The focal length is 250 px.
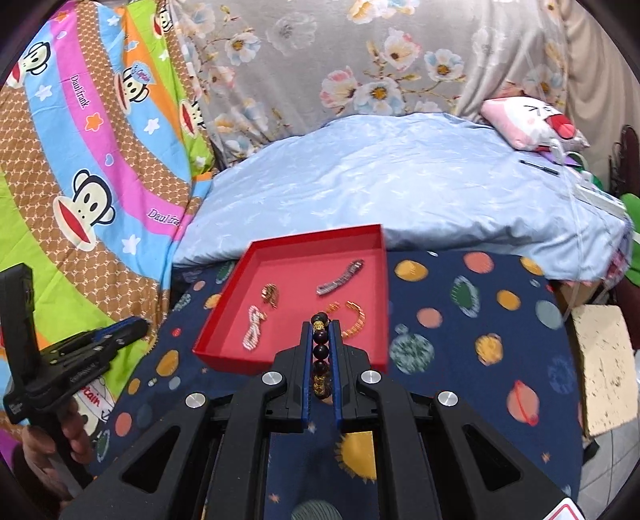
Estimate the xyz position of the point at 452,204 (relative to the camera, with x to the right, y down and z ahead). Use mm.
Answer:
(245, -122, 408)

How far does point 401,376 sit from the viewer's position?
9.61 inches

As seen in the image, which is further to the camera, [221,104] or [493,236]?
[221,104]

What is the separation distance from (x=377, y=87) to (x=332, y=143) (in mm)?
343

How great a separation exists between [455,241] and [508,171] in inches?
13.60

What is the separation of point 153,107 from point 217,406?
1.034m

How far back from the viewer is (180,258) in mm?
526

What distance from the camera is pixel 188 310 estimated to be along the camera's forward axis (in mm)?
435

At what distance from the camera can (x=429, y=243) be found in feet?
1.266

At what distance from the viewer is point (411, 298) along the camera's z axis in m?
0.321

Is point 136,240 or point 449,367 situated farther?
point 136,240

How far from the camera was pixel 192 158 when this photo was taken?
86.7 centimetres

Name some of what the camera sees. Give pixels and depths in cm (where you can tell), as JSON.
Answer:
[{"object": "dark beaded bracelet", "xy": [321, 352]}, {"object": "red tray", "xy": [224, 312], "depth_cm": 35.8}, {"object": "pale board", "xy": [604, 364]}, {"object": "cartoon monkey blanket", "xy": [80, 160]}, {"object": "silver bracelet", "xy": [341, 280]}, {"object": "pale beaded strand", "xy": [253, 324]}]

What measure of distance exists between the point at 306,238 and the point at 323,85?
2.793 feet

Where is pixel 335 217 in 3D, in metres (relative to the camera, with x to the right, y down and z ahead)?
(0.027, -0.098, 0.463)

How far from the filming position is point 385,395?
7.0 centimetres

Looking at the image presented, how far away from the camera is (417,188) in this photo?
1.584 ft

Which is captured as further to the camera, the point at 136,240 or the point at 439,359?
the point at 136,240
